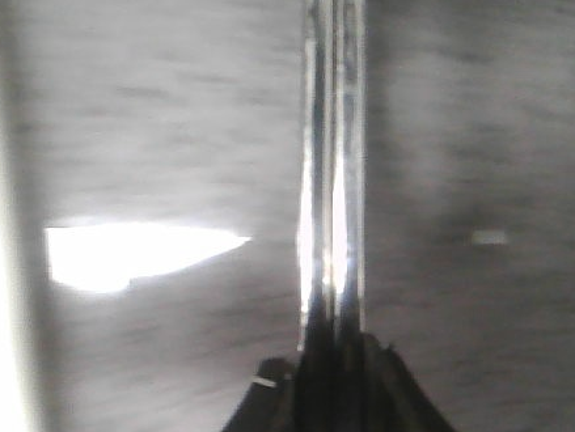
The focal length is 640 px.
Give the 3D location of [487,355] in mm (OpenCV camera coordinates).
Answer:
(46, 32, 145)

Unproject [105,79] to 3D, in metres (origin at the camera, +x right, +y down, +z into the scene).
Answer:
(-0.039, -0.029, 0.142)

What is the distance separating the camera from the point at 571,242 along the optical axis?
0.459ft

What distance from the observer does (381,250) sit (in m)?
0.143

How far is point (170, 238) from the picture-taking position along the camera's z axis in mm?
147

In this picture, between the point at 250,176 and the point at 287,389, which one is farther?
the point at 250,176

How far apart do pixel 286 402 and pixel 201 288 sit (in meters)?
0.058

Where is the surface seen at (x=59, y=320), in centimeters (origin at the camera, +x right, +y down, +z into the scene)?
(-5.3, 2.4, 15.4)

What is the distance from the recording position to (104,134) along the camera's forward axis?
144 millimetres

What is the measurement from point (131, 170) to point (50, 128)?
1.9 centimetres

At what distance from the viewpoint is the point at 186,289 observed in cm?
14.8

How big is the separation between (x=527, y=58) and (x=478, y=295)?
0.052 m

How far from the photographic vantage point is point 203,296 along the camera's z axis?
0.485 ft

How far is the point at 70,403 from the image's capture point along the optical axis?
0.156m

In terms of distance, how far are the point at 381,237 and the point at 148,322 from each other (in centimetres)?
5.7

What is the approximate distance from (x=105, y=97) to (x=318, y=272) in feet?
0.203

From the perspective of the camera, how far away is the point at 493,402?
147mm

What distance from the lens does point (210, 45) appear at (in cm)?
13.9
